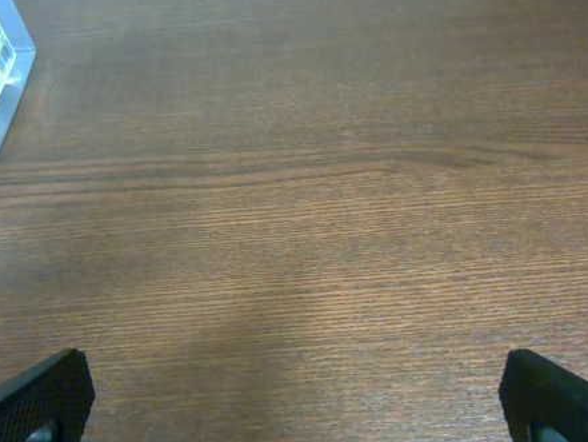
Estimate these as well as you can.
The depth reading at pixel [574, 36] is thirty-four centimetres.
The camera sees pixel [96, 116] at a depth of thirty centimetres.
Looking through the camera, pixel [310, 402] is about nineteen centimetres away.
